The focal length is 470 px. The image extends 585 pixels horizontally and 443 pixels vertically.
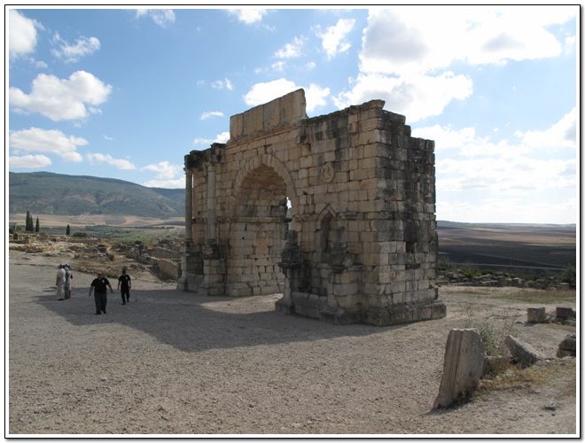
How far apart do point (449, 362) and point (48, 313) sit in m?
10.2

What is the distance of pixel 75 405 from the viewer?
5.55m

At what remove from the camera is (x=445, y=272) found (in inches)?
972

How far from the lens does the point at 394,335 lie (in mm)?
9734

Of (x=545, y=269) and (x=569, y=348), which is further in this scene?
(x=545, y=269)

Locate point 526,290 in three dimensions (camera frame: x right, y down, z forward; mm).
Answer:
(8865, 2607, 17938)

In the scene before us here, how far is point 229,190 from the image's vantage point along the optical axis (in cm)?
1638

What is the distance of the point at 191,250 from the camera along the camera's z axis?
17.5 meters

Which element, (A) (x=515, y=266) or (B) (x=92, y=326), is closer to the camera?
(B) (x=92, y=326)

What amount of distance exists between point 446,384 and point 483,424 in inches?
33.3

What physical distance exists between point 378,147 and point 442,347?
468cm

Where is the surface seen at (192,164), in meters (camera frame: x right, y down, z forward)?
(-3.78, -2.17, 17.91)

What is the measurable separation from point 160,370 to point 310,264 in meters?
6.06

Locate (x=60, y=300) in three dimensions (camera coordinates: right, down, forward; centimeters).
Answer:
(-690, 236, 1406)

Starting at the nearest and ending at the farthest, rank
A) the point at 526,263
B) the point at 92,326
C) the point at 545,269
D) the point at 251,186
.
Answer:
the point at 92,326
the point at 251,186
the point at 545,269
the point at 526,263

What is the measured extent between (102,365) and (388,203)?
22.9 feet

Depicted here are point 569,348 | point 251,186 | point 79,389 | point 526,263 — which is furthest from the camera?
point 526,263

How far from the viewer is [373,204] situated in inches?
428

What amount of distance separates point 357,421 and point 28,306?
35.8 feet

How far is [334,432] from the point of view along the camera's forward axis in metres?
4.83

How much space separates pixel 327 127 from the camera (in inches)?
469

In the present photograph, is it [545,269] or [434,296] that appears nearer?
[434,296]

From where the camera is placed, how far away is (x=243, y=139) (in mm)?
15328
